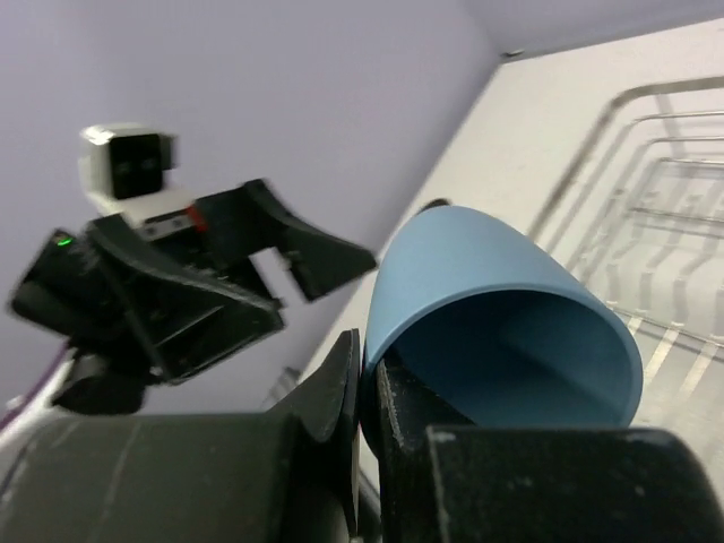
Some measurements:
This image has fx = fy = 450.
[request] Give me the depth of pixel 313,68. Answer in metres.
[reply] 0.714 metres.
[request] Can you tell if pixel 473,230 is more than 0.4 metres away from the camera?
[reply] No.
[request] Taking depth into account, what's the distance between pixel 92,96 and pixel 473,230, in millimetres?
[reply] 639 millimetres.
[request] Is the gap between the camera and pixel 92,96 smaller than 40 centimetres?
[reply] No.
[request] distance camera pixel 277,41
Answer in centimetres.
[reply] 67.7 centimetres.
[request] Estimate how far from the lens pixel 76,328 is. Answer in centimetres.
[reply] 32.2 centimetres.
